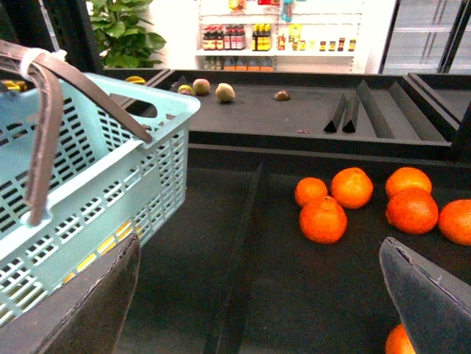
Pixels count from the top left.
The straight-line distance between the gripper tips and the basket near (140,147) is 256 mm.
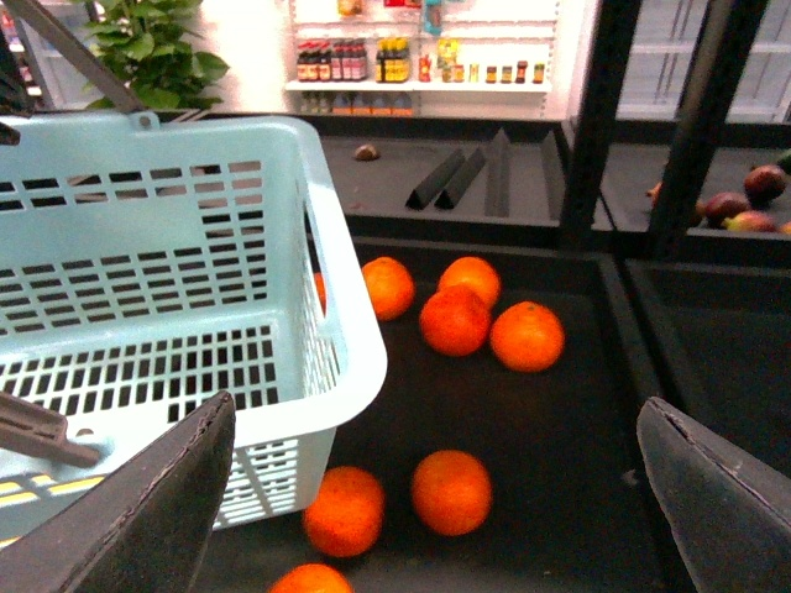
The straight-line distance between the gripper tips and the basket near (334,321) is 160 mm.
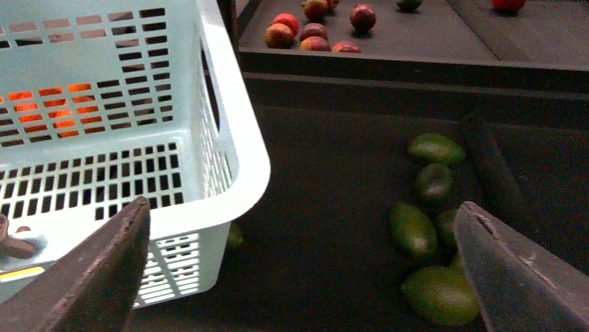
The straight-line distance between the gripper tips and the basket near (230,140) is 147 mm.
